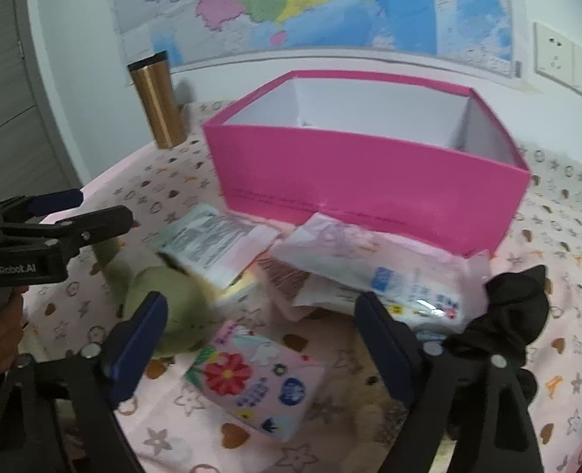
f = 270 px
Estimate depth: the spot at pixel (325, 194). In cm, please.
Around 22.8 cm.
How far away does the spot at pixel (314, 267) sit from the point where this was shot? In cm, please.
Somewhere near 17.2 cm.
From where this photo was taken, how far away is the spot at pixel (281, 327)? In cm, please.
18.7 cm.
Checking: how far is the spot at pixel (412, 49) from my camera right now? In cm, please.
Around 30.2 cm.
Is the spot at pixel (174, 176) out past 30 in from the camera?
no
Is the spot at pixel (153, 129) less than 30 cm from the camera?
no
